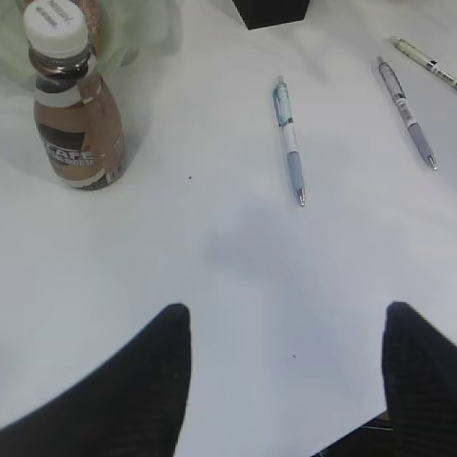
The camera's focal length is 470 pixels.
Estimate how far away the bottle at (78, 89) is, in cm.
30.9
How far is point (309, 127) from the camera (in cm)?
47.9
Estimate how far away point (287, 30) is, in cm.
52.6
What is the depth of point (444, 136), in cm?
51.6
